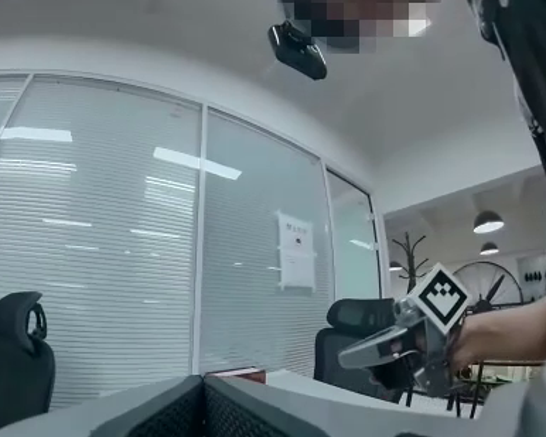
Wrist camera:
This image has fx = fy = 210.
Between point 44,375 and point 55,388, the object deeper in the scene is point 55,388.
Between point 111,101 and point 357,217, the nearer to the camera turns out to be point 111,101.
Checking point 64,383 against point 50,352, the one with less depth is point 50,352.
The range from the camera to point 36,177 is 580 mm.
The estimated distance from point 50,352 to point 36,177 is 793 mm.
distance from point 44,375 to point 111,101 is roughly 1314 mm
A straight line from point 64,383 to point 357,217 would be 2527 mm long.
